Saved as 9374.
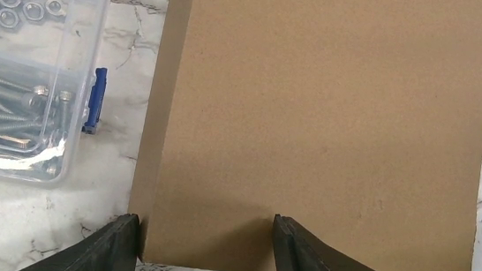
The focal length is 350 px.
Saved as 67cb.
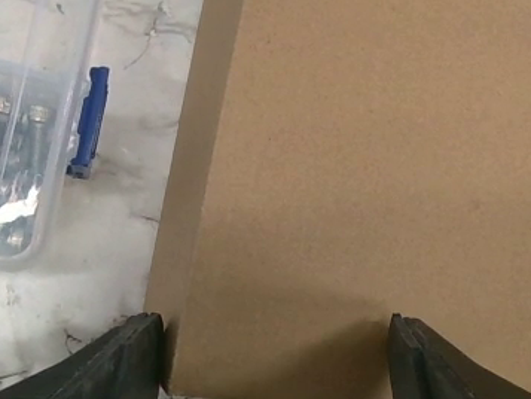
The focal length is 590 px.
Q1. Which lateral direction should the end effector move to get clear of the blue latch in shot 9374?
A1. right

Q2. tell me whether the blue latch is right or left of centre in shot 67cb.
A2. left

